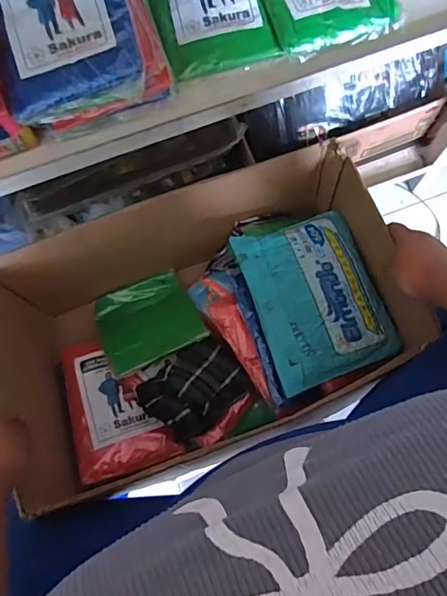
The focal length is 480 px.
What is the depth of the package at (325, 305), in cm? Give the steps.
Opposite edges: (250, 224), (317, 386)
True size ≈ 24.1 cm
Apparent size = √((317 - 250)² + (386 - 224)²) = 175 px
Distance = focal length × true size / apparent size = 480 × 24.1 / 175 = 66.1 cm
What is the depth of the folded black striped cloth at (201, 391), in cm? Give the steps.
Opposite edges: (151, 417), (228, 345)
True size ≈ 14.2 cm
Apparent size = √((228 - 151)² + (417 - 345)²) = 105 px
Distance = focal length × true size / apparent size = 480 × 14.2 / 105 = 64.9 cm
